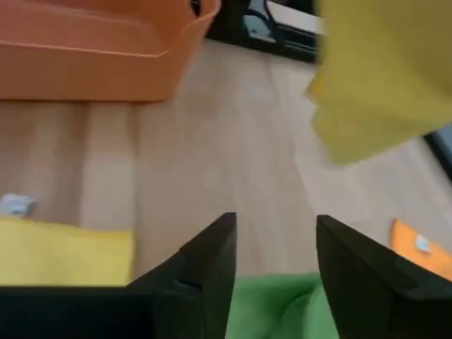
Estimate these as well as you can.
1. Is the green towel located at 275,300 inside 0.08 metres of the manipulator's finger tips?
No
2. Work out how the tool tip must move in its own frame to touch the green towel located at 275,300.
Right by 0.007 metres; down by 0.104 metres; forward by 0.071 metres
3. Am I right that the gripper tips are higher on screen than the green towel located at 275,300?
Yes
